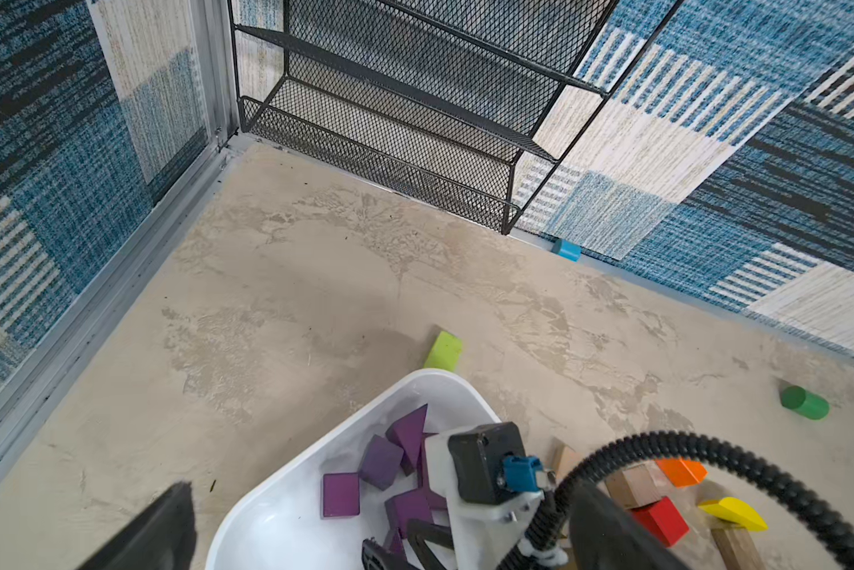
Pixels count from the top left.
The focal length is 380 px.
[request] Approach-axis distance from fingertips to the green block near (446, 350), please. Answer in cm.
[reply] Looks like 27.3 centimeters.
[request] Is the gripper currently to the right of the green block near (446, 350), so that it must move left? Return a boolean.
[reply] false
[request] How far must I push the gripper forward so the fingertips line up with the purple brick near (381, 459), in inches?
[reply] About 6.4 inches, forward only.
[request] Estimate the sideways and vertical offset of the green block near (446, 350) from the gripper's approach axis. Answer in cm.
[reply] You'd move 6.7 centimeters right and 15.8 centimeters down.
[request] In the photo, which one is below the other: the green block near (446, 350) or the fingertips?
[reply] The fingertips appear below the green block near (446, 350) in the photo.
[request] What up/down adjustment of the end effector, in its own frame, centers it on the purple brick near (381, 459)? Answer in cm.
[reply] You'd move 18.2 centimeters down.
